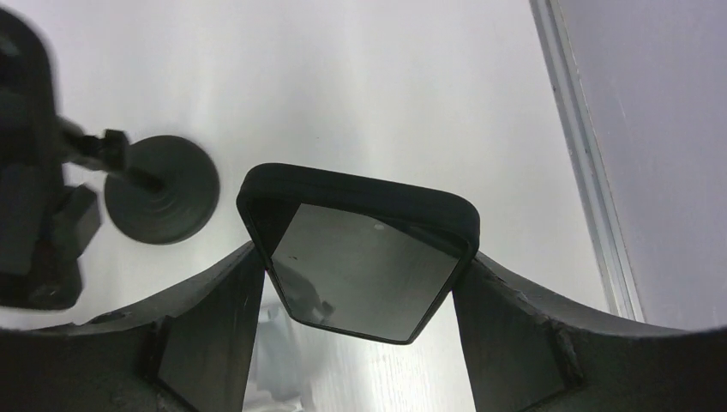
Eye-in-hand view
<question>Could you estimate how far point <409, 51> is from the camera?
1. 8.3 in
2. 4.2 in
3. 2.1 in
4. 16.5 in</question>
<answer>4</answer>
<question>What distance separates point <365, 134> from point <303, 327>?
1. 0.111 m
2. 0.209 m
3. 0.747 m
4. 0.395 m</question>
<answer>2</answer>
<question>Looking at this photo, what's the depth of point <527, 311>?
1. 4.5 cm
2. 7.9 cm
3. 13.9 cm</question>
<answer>2</answer>
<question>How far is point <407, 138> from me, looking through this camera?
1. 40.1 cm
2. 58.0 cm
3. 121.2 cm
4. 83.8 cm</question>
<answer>1</answer>
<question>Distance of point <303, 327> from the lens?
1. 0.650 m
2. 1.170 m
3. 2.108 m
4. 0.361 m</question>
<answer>4</answer>
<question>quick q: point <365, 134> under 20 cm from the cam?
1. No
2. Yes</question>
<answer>1</answer>
